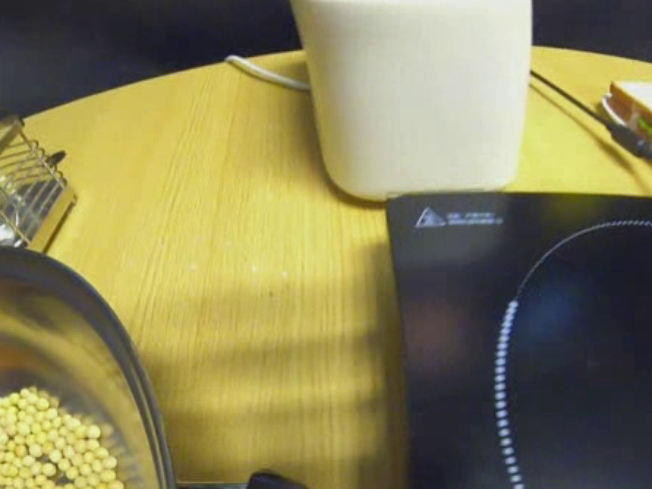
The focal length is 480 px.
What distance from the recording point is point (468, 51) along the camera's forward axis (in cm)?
21.5

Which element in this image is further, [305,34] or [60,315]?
[305,34]

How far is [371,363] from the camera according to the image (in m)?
0.234

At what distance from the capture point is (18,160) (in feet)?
1.026

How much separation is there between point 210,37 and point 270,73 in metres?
0.198

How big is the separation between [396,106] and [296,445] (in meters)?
0.206

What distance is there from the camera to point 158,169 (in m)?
0.389

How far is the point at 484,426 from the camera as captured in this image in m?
0.158

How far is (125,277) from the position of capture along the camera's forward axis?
300mm

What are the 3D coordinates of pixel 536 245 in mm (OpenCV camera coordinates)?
(104, -4, 218)

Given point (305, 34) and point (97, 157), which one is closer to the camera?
point (305, 34)

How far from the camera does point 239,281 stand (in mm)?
284

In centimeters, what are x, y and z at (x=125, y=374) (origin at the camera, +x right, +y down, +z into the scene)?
(-5.6, 4.0, 12.0)

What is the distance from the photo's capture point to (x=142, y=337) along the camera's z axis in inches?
10.28

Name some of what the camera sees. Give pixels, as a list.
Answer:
- black glass induction cooktop [617, 419]

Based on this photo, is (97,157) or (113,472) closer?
(113,472)

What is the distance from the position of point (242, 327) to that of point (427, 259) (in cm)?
11.2

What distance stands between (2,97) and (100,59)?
0.551 ft
